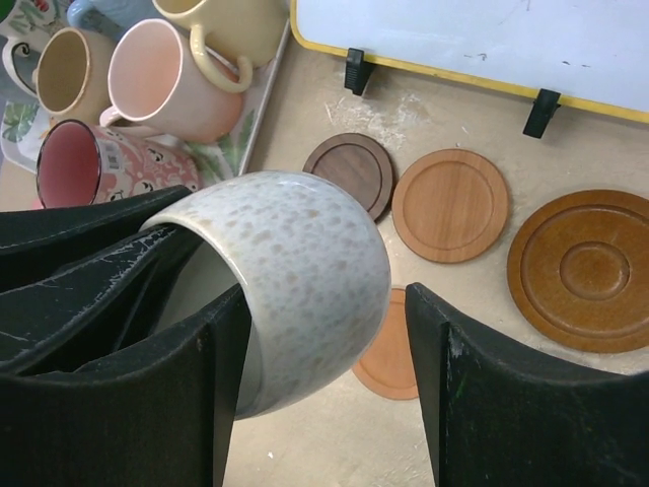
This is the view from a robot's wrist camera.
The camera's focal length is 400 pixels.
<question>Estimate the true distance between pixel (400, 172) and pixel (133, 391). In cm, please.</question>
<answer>29.8</answer>
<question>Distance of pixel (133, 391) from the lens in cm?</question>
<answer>6.3</answer>
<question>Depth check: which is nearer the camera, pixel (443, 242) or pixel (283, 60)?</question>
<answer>pixel (443, 242)</answer>
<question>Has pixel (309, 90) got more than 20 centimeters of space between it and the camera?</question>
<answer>Yes.</answer>
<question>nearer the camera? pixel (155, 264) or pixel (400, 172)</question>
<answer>pixel (155, 264)</answer>
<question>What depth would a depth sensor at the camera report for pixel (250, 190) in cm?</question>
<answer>14.0</answer>
